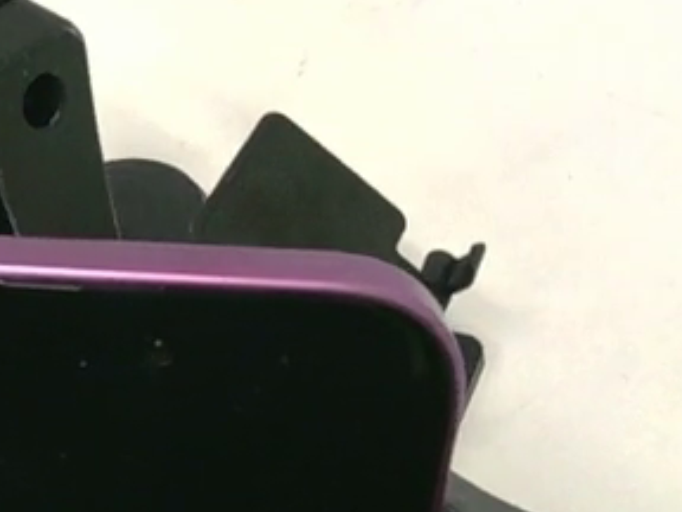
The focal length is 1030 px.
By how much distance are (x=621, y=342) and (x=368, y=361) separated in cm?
35.9

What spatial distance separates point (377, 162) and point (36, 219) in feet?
1.312

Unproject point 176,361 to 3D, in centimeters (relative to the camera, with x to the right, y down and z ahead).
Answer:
(-1.5, 1.0, 9.3)

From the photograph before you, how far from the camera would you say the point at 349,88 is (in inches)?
22.99

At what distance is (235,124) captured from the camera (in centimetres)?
57.7

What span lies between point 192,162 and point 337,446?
18.61 inches

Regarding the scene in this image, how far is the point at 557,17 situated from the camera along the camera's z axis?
0.596 m

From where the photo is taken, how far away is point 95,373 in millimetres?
92

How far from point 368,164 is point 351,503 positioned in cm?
44.2

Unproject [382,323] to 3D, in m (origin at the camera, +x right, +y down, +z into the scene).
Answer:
(0.003, 0.006, 0.095)

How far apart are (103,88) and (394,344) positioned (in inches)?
22.01

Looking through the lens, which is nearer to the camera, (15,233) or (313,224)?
(15,233)

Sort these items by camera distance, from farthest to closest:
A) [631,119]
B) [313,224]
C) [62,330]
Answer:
[631,119] > [313,224] > [62,330]

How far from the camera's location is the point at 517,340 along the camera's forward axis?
446 mm

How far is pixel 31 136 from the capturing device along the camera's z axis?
0.452ft

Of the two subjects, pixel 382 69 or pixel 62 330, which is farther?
pixel 382 69

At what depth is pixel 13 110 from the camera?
0.438 feet

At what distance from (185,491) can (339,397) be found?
0.057 ft

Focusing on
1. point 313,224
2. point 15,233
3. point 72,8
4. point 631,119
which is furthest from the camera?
point 72,8

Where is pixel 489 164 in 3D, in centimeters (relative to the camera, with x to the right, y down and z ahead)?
(6.6, -4.3, 52.4)

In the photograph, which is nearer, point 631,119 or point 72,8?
point 631,119

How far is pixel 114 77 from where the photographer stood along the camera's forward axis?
630 millimetres

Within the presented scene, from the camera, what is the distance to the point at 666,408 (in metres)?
0.415
